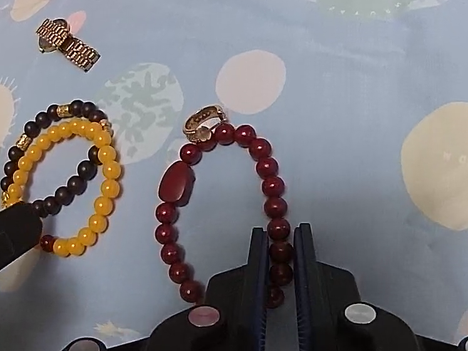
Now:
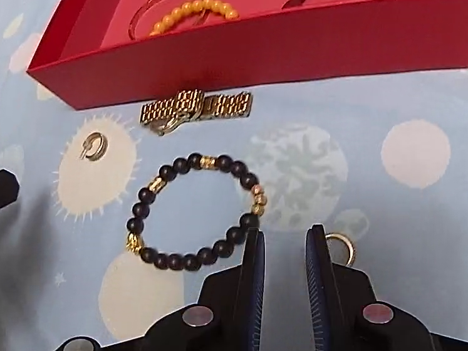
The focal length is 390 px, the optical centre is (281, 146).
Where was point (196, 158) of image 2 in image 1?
[53, 109]
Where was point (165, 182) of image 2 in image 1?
[30, 138]
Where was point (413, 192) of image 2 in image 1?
[244, 117]
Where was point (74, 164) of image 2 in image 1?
out of view
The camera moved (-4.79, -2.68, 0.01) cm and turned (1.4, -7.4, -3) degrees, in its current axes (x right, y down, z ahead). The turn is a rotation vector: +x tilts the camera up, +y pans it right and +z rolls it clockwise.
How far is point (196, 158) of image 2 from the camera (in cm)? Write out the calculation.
Same point in image 1: (53, 109)
Lens distortion: too large to triangulate
Depth by eye ≈ 18.3 cm
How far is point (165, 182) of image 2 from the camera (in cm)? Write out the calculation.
Same point in image 1: (30, 138)
Lens distortion: too large to triangulate
Depth by eye ≈ 18.6 cm
